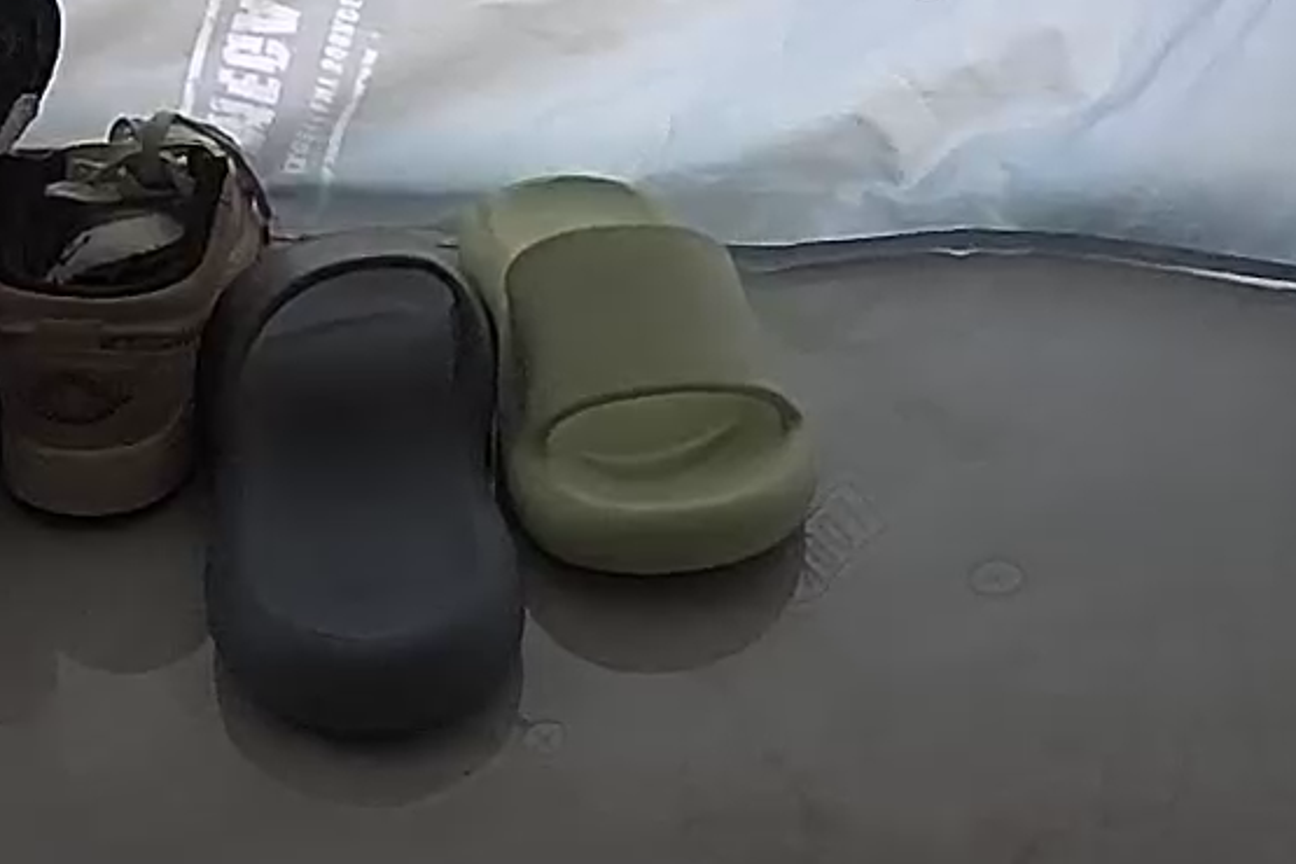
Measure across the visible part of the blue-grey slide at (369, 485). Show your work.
Real span ≈ 9.5 cm
Edge pixels: (215, 489), (495, 483)
Span in pixels = √((495 − 215)² + (489 − 483)²) = 280 px
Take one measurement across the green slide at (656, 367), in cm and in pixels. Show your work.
Real span ≈ 9.5 cm
Edge pixels: (505, 401), (763, 344)
Span in pixels = √((763 − 505)² + (401 − 344)²) = 264 px
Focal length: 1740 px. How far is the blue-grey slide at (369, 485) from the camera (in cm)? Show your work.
Distance from the camera = focal length × real span ÷ span in pixels = 1740 × 9.5 ÷ 280 = 59.0 cm
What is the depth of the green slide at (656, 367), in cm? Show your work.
Distance from the camera = focal length × real span ÷ span in pixels = 1740 × 9.5 ÷ 264 = 62.6 cm
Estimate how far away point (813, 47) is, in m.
0.74
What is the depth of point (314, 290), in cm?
60.0
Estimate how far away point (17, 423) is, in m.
0.59
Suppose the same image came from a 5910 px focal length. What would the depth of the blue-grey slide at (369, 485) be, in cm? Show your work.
Distance from the camera = focal length × real span ÷ span in pixels = 5910 × 9.5 ÷ 280 = 200.5 cm
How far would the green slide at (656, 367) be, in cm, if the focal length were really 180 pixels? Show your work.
Distance from the camera = focal length × real span ÷ span in pixels = 180 × 9.5 ÷ 264 = 6.5 cm
